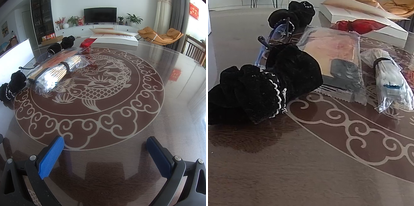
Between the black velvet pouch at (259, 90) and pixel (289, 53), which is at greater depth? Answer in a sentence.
Pixel (289, 53) is the farther one.
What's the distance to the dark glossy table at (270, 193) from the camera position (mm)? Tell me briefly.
Roughly 119 mm from the viewpoint.
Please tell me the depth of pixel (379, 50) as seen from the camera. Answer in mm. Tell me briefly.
About 282 mm from the camera.
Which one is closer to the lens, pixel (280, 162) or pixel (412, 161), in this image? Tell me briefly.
Pixel (280, 162), I think.
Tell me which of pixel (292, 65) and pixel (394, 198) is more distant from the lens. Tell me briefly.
Looks like pixel (292, 65).
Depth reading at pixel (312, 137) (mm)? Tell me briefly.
Depth: 162 mm.
